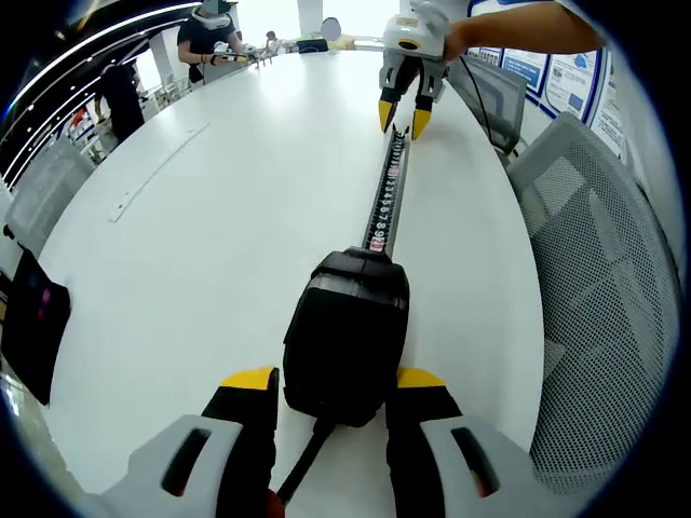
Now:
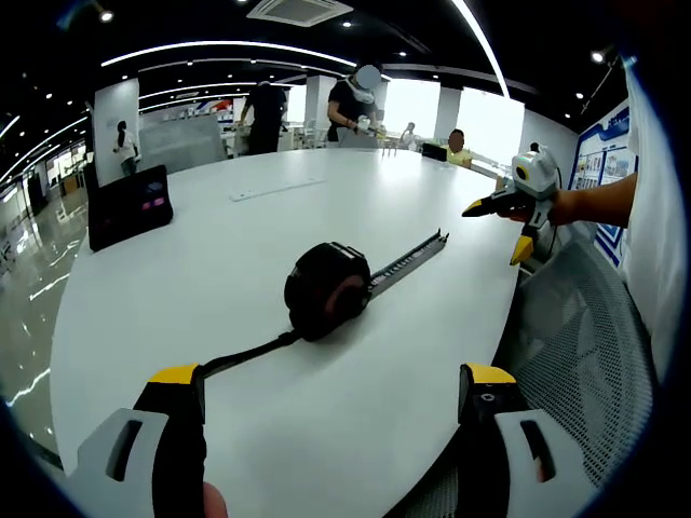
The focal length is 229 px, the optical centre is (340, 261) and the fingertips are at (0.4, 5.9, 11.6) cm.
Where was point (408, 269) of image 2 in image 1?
[399, 195]
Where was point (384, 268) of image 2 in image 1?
[371, 219]
